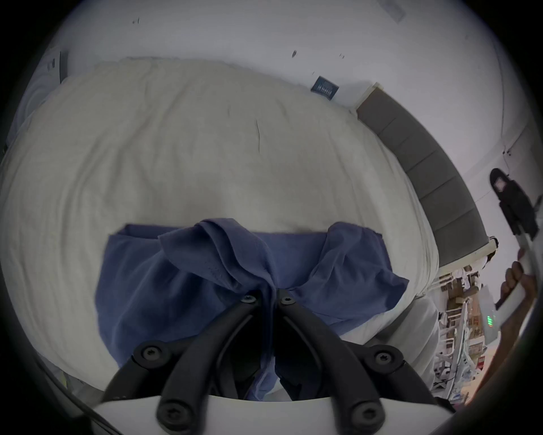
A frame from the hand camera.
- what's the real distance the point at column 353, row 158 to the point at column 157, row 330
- roughly 581 mm
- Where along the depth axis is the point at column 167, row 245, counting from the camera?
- Looks like 108 mm.
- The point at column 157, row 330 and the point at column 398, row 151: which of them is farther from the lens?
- Probably the point at column 398, row 151.
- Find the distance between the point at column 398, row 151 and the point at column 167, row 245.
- 994 mm
